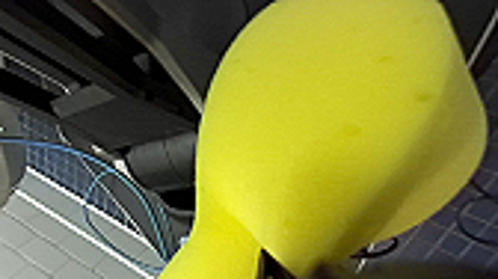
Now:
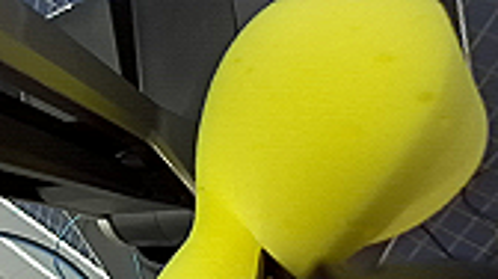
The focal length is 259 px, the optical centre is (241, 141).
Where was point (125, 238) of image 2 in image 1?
[147, 185]
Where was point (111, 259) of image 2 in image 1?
[138, 212]
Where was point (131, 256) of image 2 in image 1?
[156, 208]
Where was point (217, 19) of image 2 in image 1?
out of view
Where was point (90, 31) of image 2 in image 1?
out of view
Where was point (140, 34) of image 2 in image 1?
out of view
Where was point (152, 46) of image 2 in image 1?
out of view
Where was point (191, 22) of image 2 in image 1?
out of view
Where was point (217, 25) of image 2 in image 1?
out of view
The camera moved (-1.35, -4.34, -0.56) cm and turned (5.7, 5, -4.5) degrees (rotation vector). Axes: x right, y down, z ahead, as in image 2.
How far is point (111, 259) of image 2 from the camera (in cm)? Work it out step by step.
Match in image 1: (138, 212)
Lens distortion: small
With the camera's turn undone = (138, 212) rotated by (-5.7, -5, 4.5) degrees = (100, 234)
Parallax in y = 234 - 259 = -25 px
Pixels from centre = 234 - 141 = 93 px
Depth = (focal length * move down - pixels from centre * move ahead) / parallax = (259 * (-4.34) - 93 * (-0.56)) / (-25) = (-1124.06 - (-52.08)) / (-25) = -1071.98 / (-25) = 42.9 cm
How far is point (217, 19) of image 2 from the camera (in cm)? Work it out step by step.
Match in image 1: out of view, so can't triangulate
Depth by eye ≈ 36.2 cm
